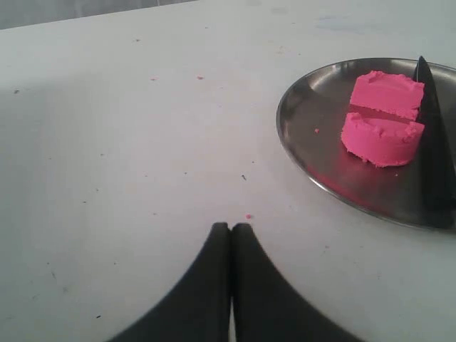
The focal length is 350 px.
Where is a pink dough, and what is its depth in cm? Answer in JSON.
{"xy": [393, 94], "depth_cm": 35.8}
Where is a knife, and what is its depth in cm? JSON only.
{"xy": [437, 169], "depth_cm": 31.3}
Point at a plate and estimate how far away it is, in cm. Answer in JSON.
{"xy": [314, 105], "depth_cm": 39.1}
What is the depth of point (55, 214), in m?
0.292
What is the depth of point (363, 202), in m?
0.289
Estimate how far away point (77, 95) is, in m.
0.432
